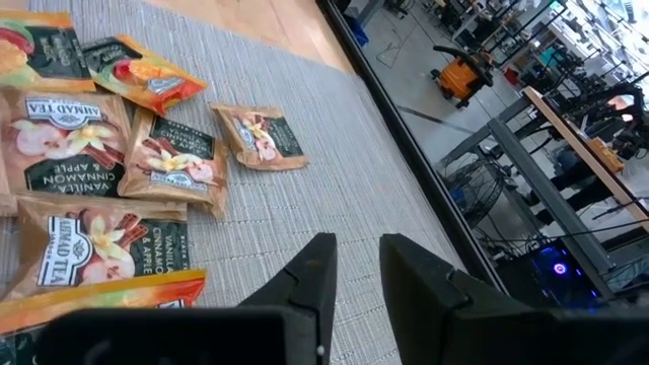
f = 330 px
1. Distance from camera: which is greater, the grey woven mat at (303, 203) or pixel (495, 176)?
pixel (495, 176)
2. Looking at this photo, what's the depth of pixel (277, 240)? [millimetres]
231 mm
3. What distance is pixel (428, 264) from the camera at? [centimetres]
7.8 cm
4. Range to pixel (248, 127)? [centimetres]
26.9 cm
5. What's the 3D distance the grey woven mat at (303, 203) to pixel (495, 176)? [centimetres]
192.1 cm
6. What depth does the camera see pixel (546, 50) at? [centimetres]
419.1 cm
